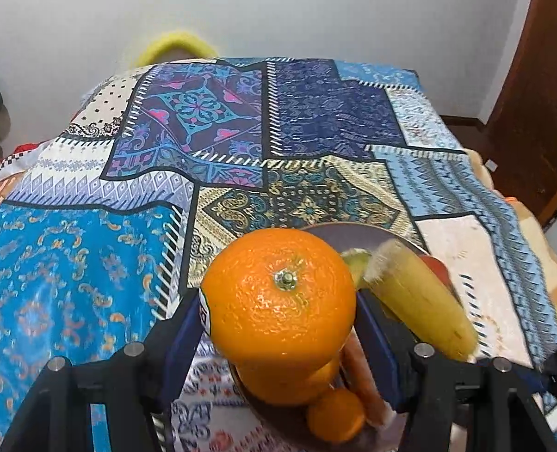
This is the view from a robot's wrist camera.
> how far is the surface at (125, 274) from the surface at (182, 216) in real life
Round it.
around 0.08 m
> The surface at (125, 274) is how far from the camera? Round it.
around 0.22 m
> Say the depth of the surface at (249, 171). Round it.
around 0.32 m
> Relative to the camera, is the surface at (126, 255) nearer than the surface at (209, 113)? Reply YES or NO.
YES
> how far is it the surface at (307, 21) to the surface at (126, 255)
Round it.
around 1.22 m
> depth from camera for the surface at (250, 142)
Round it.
around 0.36 m
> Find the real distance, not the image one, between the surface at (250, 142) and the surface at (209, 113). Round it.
around 0.07 m
